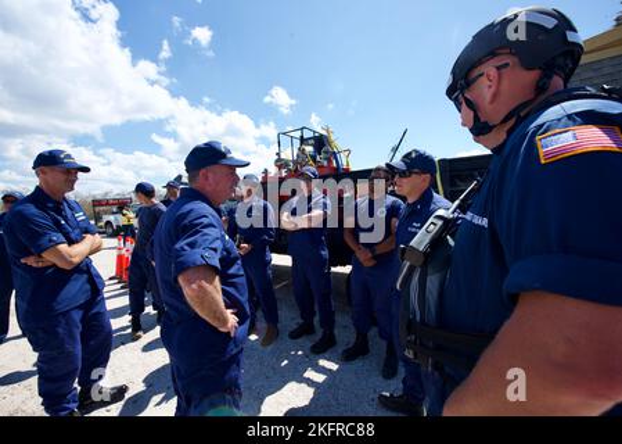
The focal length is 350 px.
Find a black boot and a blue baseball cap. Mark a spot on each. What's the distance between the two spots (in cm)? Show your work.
Black boot: pixel (100, 398), depth ≈ 202.8 cm
Blue baseball cap: pixel (211, 157), depth ≈ 146.7 cm
Difference in the image plane ≈ 152.8 cm
Depth difference = 202.8 − 146.7 = 56.1 cm
Total distance = √(difference in the image plane² + depth difference²) = √(152.8² + 56.1²) = 162.8 cm
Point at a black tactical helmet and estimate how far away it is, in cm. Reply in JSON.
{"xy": [524, 43], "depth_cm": 76.9}
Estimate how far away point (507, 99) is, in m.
0.775
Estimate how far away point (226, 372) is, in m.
1.273
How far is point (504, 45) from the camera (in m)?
0.785
